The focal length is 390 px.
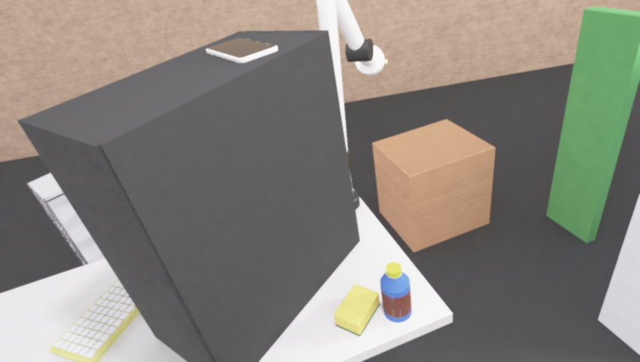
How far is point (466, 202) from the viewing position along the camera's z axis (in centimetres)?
209.2

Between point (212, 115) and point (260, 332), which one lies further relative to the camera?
point (260, 332)

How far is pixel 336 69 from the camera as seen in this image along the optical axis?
3.018ft

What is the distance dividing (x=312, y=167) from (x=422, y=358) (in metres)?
1.245

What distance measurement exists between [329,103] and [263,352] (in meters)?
0.495

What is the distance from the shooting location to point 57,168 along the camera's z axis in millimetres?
577

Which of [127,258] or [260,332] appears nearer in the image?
[127,258]

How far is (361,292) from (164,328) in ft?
1.262

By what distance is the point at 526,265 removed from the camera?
6.396ft

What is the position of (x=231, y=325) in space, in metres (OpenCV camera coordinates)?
(-0.150, 0.245, 0.667)

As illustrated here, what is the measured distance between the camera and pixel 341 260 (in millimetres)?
928

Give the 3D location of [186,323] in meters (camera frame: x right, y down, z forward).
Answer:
(-0.208, 0.222, 0.613)

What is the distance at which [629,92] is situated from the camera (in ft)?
5.140

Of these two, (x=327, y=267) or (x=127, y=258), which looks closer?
(x=127, y=258)

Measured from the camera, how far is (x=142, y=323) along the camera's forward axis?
879 millimetres

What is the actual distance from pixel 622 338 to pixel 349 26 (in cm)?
162.7

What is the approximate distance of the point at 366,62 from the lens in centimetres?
106.3

